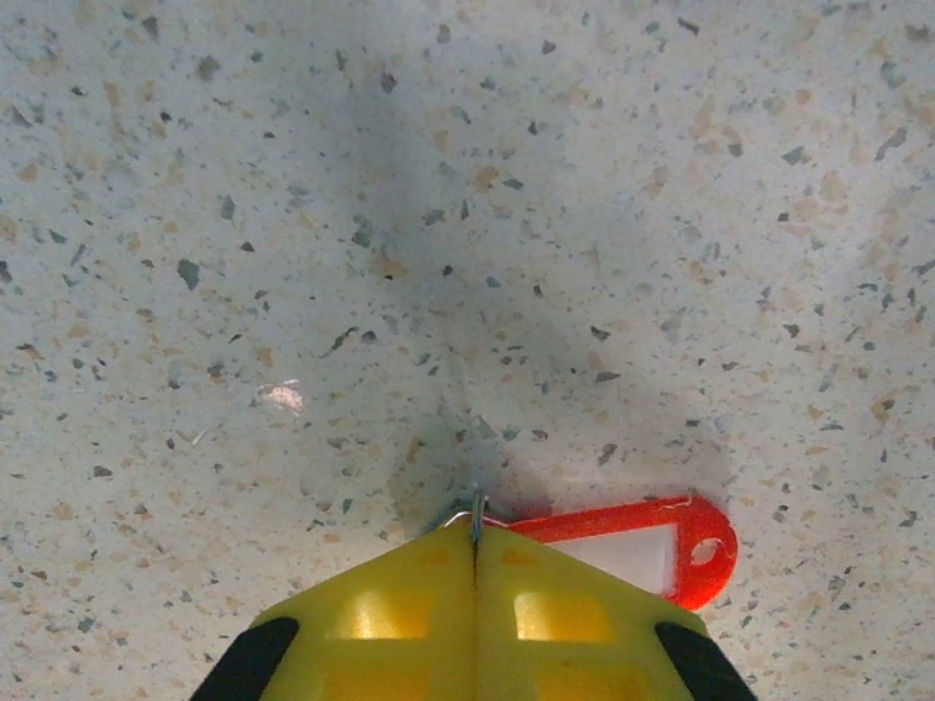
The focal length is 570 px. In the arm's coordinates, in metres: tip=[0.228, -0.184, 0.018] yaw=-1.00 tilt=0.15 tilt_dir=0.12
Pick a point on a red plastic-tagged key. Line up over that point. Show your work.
Red plastic-tagged key: pixel (628, 533)
Where the gripper would land: (472, 525)
Error right in the image ≈ 0.029 m
Error up in the image ≈ -0.002 m
Image right, in the arm's axes = (cos(yaw), sin(yaw)) = (cos(-1.00), sin(-1.00)) = (0.540, -0.841)
Image up, in the arm's axes = (-sin(yaw), cos(yaw)) = (0.841, 0.540)
Move = error right × image right + error up × image up = 0.029 × (0.540, -0.841) + (-0.002) × (0.841, 0.540) = (0.014, -0.025) m
Goal = tip + move = (0.228, -0.184) + (0.014, -0.025) = (0.242, -0.209) m
Length of the move = √(0.014² + (-0.025)²) = 0.029 m
Already lined up (within 0.02 m)? 0.029 ≥ 0.02, so no
